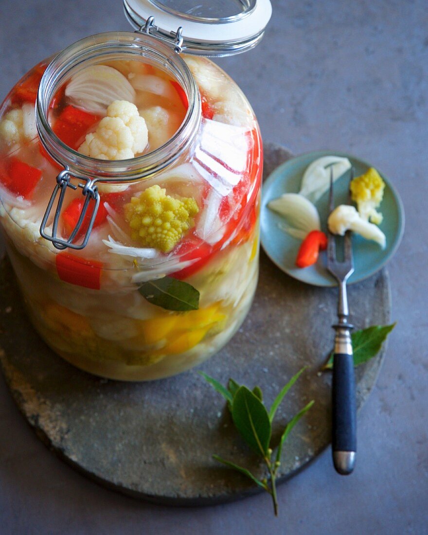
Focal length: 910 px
The bay leaf sprig at (x=258, y=427): how wide? Reply in plain English.
Answer:
7.9 cm
The teal ceramic plate at (x=360, y=245) is how far from the camera? Reply in plain English.
Answer:
Close to 74.2 cm.
Edge to edge, how wide is the romanesco floret at (x=159, y=218)? Reply in plain English.
Answer:
I'd put it at 4.3 cm.
Say the depth of the metal wire clamp at (x=62, y=190). Reply in plain English.
Answer:
About 53.1 cm.
How much jaw opening does the metal wire clamp at (x=62, y=190) require? Reply in plain English.
Answer:
Looks like 2.9 cm.
Depth of the bay leaf sprig at (x=258, y=427) from the viewer? Reply in plain English.
Answer:
Approximately 64.6 cm.
How wide does the hand have to open to take the teal ceramic plate at (x=360, y=245)? Reply in plain English.
Answer:
My estimate is 11.7 cm.
Find which of the serving fork and the romanesco floret at (x=159, y=218) lies farther from the camera. Reply in plain English.
Answer:
The serving fork is deeper.
